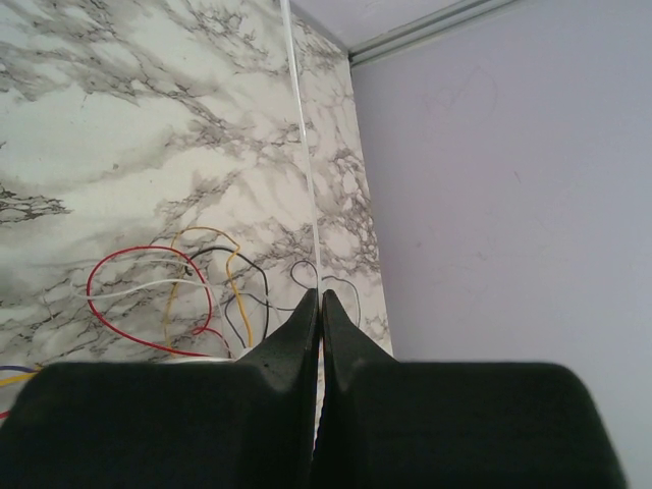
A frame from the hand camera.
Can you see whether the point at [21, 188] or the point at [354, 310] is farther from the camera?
The point at [354, 310].
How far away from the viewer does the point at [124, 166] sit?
33.6 cm.
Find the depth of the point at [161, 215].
36.1 cm.
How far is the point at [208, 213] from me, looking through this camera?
41.0 cm.
